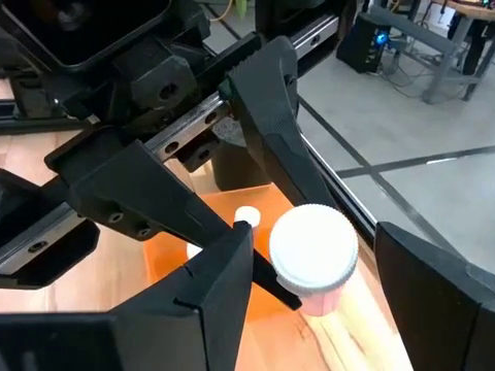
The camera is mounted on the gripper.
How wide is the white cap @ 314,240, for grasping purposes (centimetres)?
approximately 2.5cm
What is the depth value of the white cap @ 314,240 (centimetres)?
approximately 9.6cm
